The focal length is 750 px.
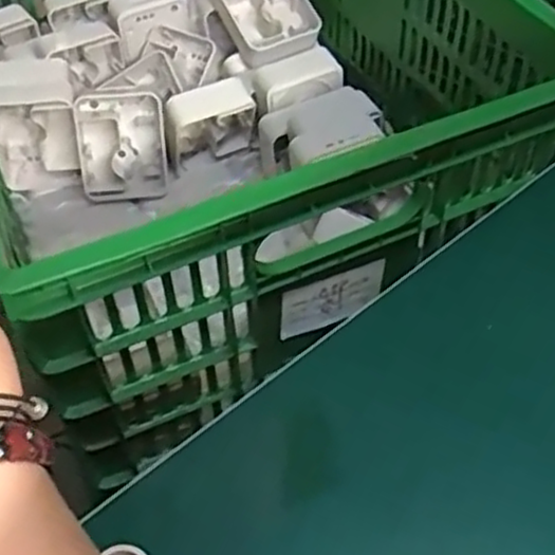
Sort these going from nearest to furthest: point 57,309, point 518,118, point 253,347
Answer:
point 57,309 → point 518,118 → point 253,347

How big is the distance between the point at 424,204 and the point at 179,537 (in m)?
0.281

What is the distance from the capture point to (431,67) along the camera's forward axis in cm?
74.2

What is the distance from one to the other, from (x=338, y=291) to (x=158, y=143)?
1.271 feet

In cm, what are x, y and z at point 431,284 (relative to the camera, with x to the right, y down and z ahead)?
(10.6, 0.5, 51.9)

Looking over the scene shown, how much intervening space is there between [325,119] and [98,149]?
0.270 metres

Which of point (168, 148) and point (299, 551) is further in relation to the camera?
point (168, 148)

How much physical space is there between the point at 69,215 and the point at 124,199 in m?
0.067

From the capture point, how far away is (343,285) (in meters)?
0.582

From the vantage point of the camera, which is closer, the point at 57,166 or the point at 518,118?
the point at 518,118

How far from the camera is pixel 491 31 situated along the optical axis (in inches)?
24.78

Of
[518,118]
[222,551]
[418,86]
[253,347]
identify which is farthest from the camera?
[418,86]

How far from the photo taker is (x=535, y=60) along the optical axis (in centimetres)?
60.0

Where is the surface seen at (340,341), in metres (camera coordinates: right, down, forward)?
(0.041, 0.041, 0.487)

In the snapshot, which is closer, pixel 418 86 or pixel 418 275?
pixel 418 275

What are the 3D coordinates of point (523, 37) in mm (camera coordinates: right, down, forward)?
(199, -194, 597)

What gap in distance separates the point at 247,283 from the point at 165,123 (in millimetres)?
385

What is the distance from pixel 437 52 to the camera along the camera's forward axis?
2.361 ft

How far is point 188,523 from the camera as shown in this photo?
40.4 cm

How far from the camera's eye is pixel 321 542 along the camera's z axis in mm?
401

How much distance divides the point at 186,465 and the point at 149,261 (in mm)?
125

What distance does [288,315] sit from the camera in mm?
579

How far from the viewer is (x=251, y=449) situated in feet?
1.414
